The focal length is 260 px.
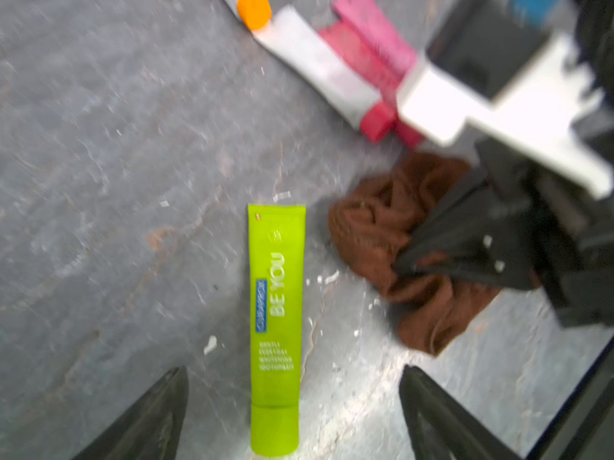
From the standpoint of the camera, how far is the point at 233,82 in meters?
0.238

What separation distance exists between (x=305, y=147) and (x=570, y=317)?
20.0 cm

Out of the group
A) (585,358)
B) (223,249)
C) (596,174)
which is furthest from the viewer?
(585,358)

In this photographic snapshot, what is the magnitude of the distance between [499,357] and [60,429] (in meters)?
0.305

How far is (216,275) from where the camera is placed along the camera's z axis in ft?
0.615

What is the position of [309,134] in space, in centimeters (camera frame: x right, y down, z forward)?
(0.2, -8.1, 23.7)

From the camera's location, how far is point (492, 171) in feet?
0.494

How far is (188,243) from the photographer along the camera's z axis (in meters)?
0.190

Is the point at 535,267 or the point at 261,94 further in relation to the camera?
the point at 261,94

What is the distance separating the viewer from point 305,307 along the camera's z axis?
0.632 feet

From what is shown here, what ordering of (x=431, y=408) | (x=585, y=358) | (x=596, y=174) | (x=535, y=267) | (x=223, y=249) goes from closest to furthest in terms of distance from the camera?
(x=431, y=408) → (x=596, y=174) → (x=535, y=267) → (x=223, y=249) → (x=585, y=358)

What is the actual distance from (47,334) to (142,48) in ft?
0.771

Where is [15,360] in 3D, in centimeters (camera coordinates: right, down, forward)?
(-18.4, 7.7, 15.1)

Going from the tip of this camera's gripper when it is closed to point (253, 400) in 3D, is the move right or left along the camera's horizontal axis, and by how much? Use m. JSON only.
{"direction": "left", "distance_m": 0.027}

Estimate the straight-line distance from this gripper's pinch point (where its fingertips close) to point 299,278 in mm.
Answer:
90

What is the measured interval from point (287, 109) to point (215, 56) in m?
0.086

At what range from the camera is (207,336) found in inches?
6.88

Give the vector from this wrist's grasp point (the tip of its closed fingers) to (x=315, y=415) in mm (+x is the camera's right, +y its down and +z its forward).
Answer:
(11, 66, 79)

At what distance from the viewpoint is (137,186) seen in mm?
195

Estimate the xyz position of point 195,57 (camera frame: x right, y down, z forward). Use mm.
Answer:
(-106, -153, 239)

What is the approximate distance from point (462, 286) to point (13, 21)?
428 mm

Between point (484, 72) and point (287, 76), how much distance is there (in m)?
0.190

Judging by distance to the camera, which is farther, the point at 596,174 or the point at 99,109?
the point at 99,109

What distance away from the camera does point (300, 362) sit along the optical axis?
16.7 centimetres

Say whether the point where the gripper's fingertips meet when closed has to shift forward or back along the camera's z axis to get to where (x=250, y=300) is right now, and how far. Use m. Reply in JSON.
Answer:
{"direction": "forward", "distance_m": 0.092}

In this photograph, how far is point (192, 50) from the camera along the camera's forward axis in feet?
0.790

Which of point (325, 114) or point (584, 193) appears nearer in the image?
point (584, 193)
